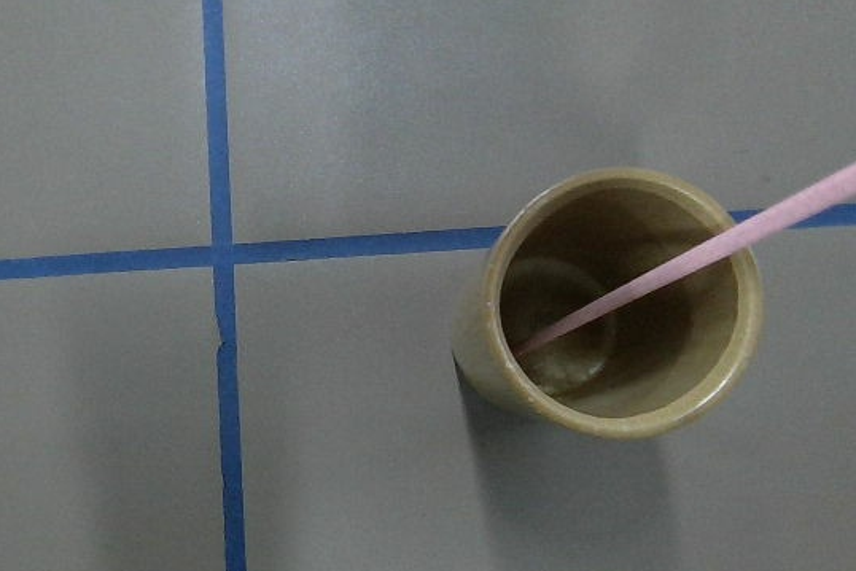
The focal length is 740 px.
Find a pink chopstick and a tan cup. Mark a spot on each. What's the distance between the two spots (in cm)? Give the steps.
Pink chopstick: pixel (832, 190), depth ≈ 18.6 cm
Tan cup: pixel (638, 372), depth ≈ 29.3 cm
Offset in the image plane ≈ 5.2 cm
Depth offset = 29.3 - 18.6 = 10.7 cm
Straight-line distance = √(offset in the image plane² + depth offset²) = √(5.2² + 10.7²) = 11.9 cm
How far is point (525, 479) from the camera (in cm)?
34.8
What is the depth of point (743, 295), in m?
0.222
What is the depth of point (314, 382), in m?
0.356
